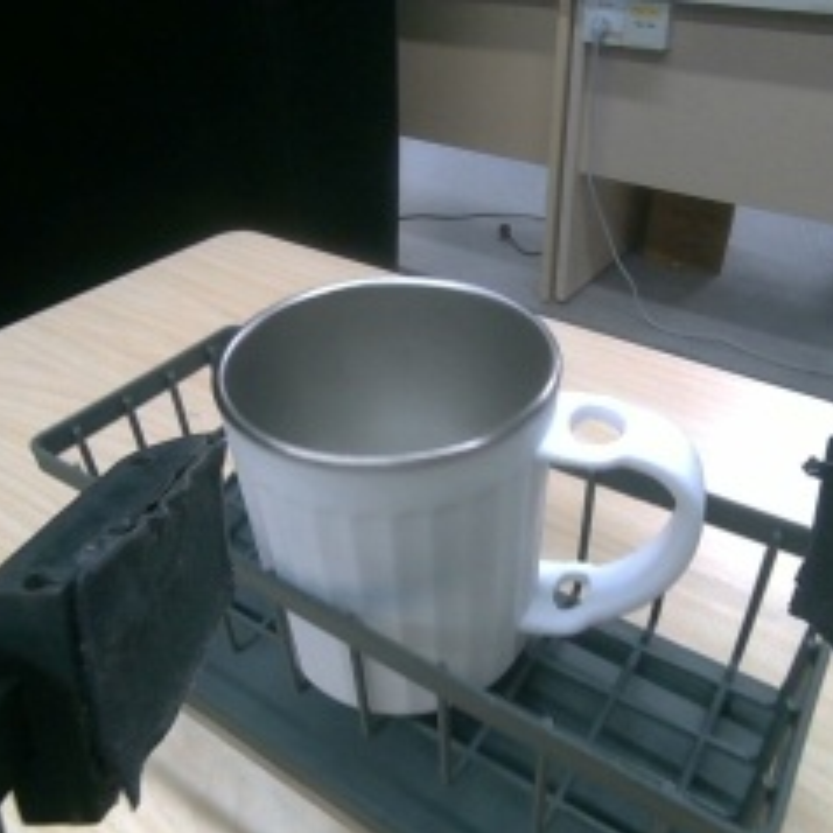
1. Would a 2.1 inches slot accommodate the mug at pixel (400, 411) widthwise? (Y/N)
N
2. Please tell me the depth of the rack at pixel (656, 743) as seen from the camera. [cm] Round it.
23 centimeters
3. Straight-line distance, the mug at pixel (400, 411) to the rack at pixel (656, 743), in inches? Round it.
5 inches
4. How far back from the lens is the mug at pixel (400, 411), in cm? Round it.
23 centimeters
